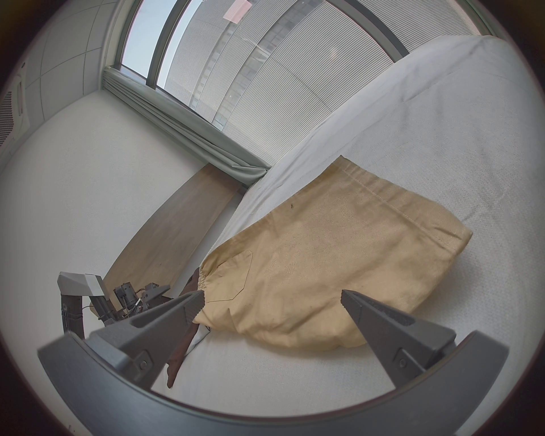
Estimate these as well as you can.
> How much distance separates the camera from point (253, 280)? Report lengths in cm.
Close to 24.1 centimeters.
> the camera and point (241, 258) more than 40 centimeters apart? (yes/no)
no
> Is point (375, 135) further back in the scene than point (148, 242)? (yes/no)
no
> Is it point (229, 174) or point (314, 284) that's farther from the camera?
Point (229, 174) is farther.
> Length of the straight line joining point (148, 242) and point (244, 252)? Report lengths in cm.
It comes to 83.9 centimeters.
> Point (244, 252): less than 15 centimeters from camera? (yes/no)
no
